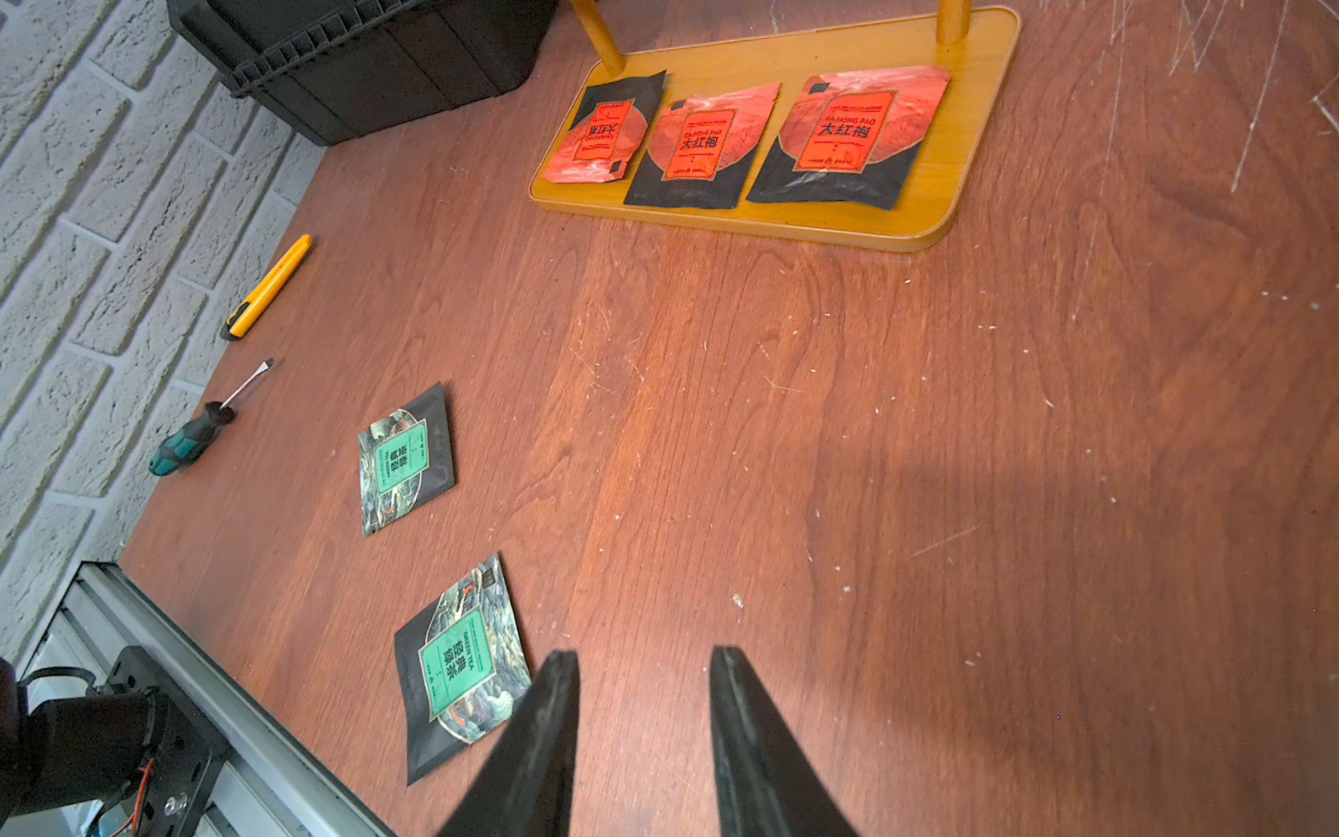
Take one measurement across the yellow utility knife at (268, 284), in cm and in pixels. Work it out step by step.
Physical span: about 15.7 cm
Edges: (225, 340), (309, 234)
Span in pixels = sqrt((309 - 225)^2 + (340 - 234)^2) = 135 px
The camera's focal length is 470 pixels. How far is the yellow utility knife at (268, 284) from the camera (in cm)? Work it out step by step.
Depth = focal length * physical span / span in pixels = 470 * 15.7 / 135 = 54.7 cm
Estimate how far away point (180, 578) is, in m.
0.44
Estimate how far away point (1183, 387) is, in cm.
17.2
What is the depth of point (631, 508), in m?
0.25
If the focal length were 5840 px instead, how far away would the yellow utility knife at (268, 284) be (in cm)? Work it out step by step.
Depth = focal length * physical span / span in pixels = 5840 * 15.7 / 135 = 679.2 cm
